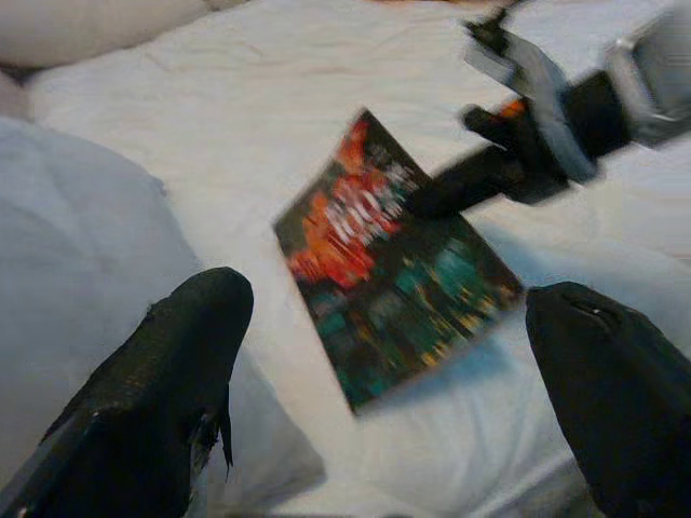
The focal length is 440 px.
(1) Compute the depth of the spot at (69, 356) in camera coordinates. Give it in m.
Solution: 0.203 m
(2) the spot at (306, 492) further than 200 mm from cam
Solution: Yes
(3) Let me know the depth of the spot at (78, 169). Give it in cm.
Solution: 32.3 cm
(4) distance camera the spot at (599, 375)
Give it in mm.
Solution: 75 mm
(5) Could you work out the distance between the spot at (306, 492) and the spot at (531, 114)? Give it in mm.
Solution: 264 mm
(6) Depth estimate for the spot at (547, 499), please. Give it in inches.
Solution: 14.4 in
